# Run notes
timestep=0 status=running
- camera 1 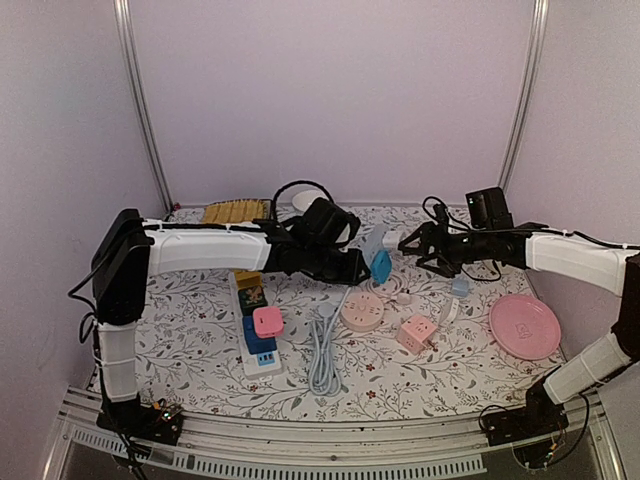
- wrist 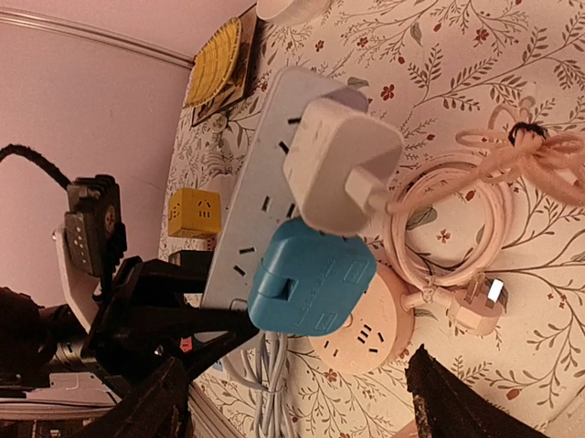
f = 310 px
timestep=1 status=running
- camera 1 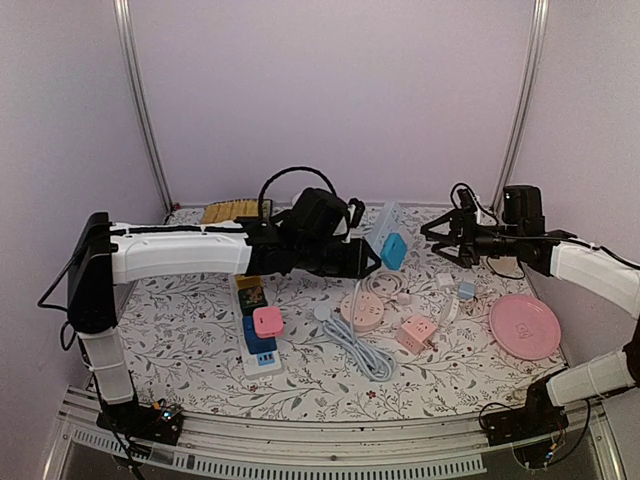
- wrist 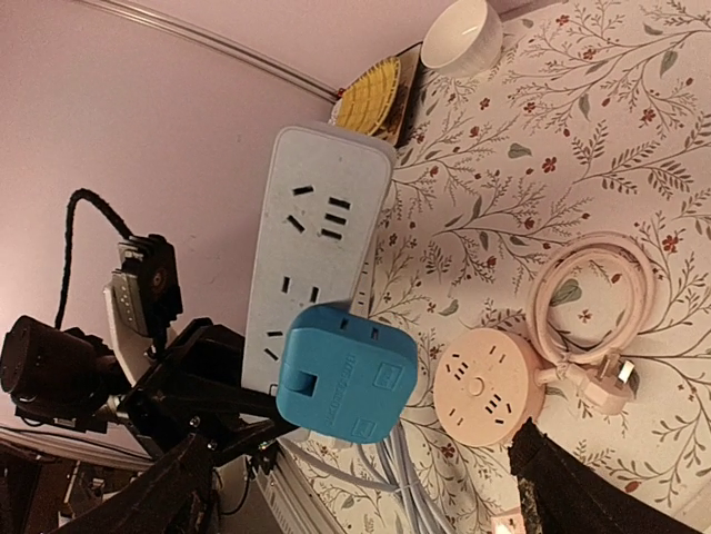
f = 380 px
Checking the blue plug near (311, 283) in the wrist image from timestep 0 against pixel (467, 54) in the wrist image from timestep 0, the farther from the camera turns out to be pixel (467, 54) in the wrist image from timestep 0.
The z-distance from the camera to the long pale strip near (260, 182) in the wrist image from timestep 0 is 14.4cm.
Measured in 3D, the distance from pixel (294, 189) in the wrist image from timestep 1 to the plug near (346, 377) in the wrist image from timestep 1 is 7.6cm.
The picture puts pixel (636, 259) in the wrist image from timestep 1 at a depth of 22.6cm.
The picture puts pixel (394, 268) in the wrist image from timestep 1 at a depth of 48.0cm.
